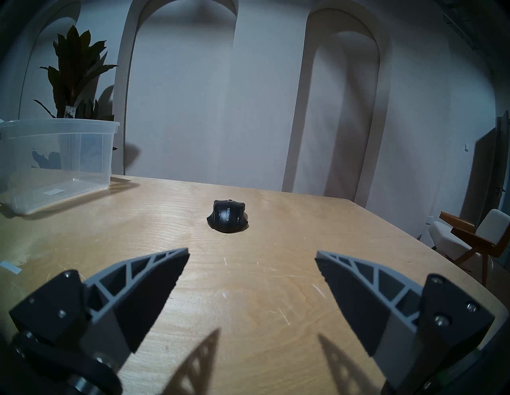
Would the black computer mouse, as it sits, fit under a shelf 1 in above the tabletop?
No.

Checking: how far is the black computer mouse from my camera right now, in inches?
Approximately 13.0 in.

